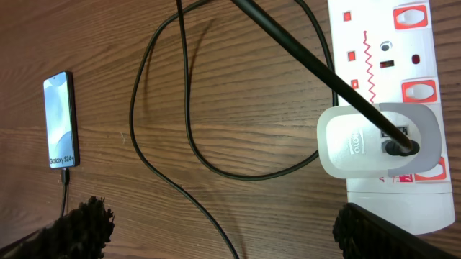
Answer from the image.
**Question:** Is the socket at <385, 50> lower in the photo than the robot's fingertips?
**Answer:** No.

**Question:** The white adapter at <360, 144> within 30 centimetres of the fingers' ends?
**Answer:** Yes.

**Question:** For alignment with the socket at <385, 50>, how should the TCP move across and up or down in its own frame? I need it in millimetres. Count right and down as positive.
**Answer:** 115, -52

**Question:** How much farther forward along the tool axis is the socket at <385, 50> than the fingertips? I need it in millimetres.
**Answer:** 108

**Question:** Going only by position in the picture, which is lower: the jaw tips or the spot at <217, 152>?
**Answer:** The jaw tips.

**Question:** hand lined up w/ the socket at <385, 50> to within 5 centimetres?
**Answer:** No.

